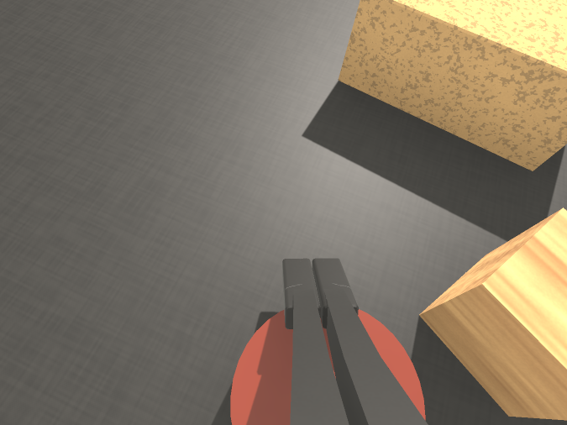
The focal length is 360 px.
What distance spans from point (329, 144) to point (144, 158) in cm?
8.8

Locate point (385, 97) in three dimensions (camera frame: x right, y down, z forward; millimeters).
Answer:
(53, -60, 187)

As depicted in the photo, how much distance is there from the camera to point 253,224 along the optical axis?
0.15m

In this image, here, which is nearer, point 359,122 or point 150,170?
point 150,170

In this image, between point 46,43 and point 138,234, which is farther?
point 46,43

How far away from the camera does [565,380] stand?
0.10m

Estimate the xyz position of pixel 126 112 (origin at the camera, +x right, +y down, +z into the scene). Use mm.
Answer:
(-77, -49, 173)

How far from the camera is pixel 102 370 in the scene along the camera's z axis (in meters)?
0.12

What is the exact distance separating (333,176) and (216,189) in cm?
5.4

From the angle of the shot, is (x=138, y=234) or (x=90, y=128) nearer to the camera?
(x=138, y=234)

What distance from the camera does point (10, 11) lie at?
20.0 cm

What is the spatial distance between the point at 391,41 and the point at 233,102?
8.0 centimetres

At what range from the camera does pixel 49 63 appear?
18.4cm

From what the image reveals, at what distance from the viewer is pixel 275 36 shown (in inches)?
8.20

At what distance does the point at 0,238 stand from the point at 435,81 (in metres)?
0.20

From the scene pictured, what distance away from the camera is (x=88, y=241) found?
142mm

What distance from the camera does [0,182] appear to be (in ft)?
0.49
